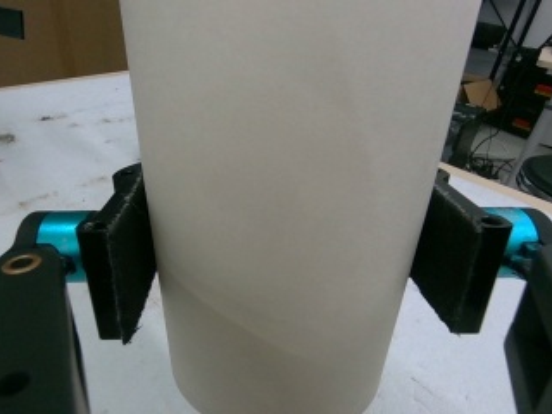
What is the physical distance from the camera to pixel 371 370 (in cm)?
9.3

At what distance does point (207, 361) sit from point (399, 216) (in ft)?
0.170

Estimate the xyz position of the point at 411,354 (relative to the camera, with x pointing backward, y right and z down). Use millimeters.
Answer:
(-215, 75, 82)

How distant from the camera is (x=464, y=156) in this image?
1.842 meters

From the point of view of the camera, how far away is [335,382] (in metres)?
0.085

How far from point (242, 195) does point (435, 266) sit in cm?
5.1

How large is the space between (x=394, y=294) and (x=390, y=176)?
3.2cm

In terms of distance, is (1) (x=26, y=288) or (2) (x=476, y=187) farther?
(2) (x=476, y=187)

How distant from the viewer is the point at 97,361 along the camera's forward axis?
0.185 meters

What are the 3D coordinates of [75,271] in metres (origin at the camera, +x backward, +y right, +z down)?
(-0.075, -0.042, 0.014)

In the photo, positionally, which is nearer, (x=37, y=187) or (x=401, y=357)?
(x=401, y=357)

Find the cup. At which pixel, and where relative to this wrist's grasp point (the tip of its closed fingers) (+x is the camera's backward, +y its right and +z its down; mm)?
(287,188), offset (55, 2, -9)

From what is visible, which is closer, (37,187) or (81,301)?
(81,301)

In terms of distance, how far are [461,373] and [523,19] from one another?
297.1 cm

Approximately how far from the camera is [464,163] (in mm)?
1897

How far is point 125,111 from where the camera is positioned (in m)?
0.482

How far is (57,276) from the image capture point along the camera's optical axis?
6.1cm

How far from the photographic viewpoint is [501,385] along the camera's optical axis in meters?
0.206
